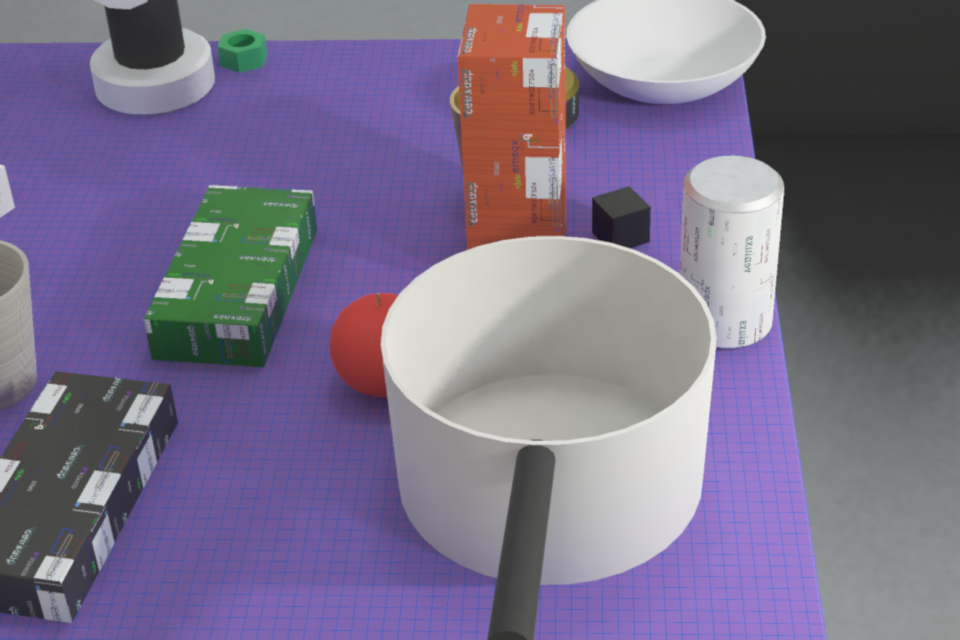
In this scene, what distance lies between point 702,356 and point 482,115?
23.9cm

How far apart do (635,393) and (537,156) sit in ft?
0.582

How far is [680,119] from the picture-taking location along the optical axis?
1.418m

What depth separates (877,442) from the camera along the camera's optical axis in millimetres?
2338

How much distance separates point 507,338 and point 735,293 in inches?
6.18

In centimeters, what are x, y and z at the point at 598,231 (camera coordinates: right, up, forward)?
(9.0, 6.7, 128.1)

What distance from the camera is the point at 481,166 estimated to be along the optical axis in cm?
117.8

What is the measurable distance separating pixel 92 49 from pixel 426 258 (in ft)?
1.528

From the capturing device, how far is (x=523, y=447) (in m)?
0.937

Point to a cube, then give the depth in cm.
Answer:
[621,218], 125.3 cm

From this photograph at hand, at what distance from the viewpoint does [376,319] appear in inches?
43.77

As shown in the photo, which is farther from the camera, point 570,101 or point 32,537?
point 570,101

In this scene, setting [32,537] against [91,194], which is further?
[91,194]

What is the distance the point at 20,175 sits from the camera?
1.386 meters

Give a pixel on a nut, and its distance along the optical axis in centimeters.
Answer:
(242, 50), 149.7 centimeters

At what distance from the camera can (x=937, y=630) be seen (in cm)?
206.7

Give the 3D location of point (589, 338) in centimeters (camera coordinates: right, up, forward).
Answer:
(7.3, -1.2, 113.0)

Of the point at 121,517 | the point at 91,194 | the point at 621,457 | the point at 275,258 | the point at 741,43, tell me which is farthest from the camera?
the point at 741,43

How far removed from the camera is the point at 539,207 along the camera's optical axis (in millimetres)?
1194
